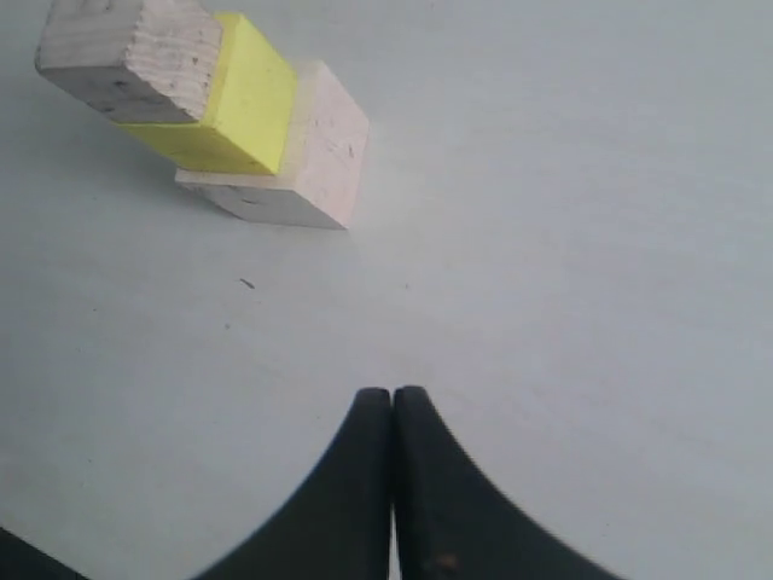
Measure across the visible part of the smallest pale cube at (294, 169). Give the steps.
Actual span ~ 10.8 cm
Edges: (240, 218), (361, 111)
Apparent span = sqrt((361 - 240)**2 + (218 - 111)**2) = 162 px
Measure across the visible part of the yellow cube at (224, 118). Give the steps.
Actual span ~ 8.2 cm
Edges: (181, 167), (279, 57)
Apparent span = sqrt((279 - 181)**2 + (167 - 57)**2) = 147 px
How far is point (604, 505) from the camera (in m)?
0.307
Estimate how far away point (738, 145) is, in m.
0.326
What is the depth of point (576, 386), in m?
0.324
